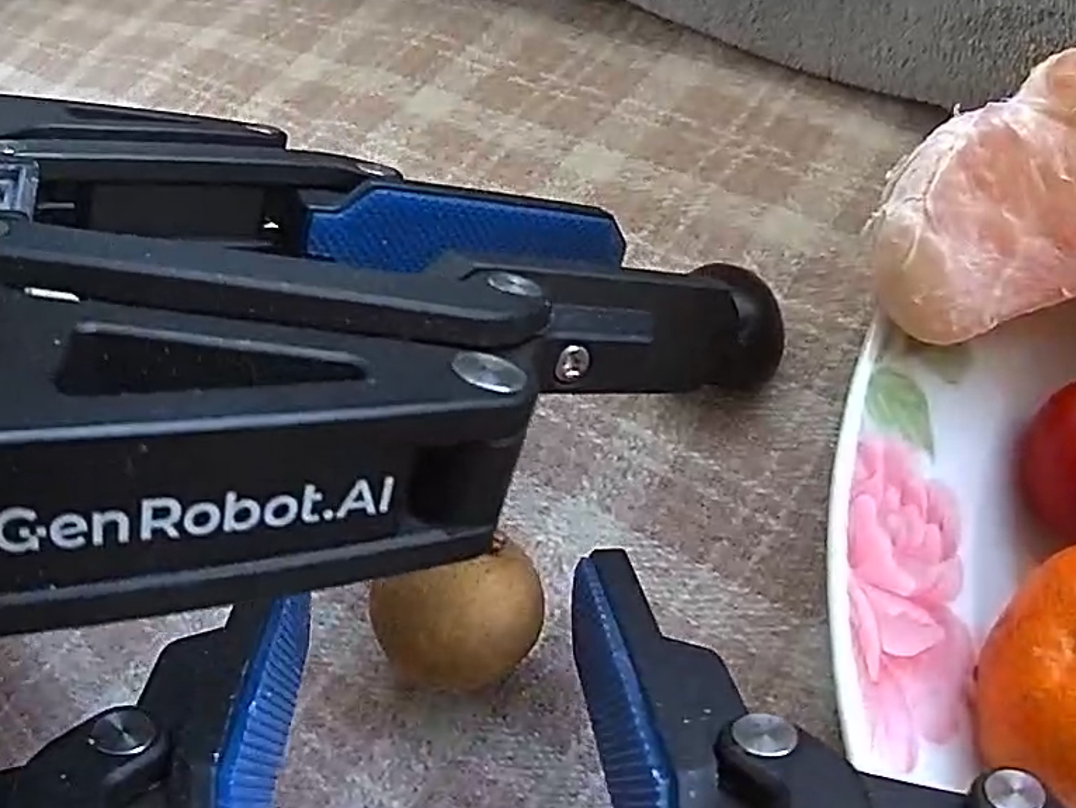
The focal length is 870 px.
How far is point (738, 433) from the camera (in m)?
0.148
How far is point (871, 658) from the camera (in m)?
0.092
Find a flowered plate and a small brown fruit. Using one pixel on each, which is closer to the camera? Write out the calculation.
Flowered plate: pixel (884, 589), depth: about 9.8 cm
Small brown fruit: pixel (458, 620), depth: about 12.0 cm
Depths: 9.8 < 12.0
Answer: flowered plate
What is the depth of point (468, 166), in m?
0.203
